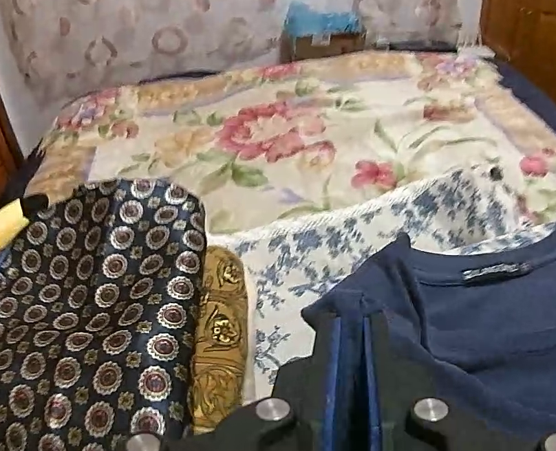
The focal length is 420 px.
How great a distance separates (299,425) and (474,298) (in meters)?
0.247

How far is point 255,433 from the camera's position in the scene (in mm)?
69

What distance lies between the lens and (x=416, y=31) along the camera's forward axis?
186.4 cm

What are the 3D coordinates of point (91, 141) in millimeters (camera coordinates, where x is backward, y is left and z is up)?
(-1000, 484, 208)

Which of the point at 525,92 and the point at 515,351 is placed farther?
the point at 525,92

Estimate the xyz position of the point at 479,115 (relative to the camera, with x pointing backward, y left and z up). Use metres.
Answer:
(-0.997, -0.524, 0.294)

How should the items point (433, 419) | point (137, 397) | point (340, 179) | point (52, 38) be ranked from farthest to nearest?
point (52, 38) > point (340, 179) > point (137, 397) > point (433, 419)

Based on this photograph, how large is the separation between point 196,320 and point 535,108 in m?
1.189

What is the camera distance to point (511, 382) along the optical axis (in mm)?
224

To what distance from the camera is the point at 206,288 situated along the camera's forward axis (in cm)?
24.1

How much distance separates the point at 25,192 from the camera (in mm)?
826

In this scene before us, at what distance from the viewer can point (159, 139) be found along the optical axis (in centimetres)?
102.0

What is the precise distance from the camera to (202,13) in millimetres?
1700

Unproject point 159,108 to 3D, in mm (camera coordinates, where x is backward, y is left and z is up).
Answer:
(-1121, 337, 318)

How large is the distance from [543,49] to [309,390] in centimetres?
199.0

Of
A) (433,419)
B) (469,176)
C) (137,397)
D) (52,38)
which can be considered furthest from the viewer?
(52,38)

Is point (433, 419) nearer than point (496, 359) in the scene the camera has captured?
Yes

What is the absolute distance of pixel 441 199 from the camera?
0.701 metres

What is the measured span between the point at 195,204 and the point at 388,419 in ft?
0.737

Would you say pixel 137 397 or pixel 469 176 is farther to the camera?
pixel 469 176

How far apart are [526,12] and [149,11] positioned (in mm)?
1715

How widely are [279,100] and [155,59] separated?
39.00 inches

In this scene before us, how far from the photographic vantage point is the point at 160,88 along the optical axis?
3.915ft
